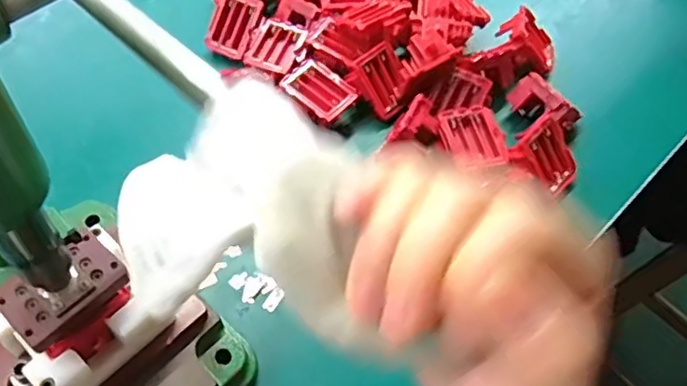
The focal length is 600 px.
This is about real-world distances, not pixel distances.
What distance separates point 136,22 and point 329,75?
0.359m

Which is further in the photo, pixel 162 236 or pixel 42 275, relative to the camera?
pixel 42 275

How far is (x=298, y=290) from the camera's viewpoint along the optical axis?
0.666ft

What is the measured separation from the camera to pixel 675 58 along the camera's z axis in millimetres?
756

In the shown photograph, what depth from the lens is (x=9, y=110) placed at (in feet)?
0.842

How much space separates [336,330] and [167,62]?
0.435 feet

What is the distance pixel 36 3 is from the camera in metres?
0.272

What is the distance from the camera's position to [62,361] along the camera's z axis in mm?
363

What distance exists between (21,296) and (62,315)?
0.097ft

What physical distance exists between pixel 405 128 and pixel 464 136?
0.066 meters

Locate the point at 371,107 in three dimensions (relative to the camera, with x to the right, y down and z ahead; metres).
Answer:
(0.025, -0.083, 0.606)

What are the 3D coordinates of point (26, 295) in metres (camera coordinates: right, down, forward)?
(-0.198, 0.064, 0.354)

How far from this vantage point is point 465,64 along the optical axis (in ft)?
1.993

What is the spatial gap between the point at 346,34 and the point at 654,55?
38.5 cm

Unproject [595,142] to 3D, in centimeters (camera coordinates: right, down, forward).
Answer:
(31.0, -6.1, 79.8)

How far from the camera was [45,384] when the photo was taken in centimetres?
35.3

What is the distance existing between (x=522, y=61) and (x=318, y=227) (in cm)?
51.0

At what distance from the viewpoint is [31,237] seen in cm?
30.0

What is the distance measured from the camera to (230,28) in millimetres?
643
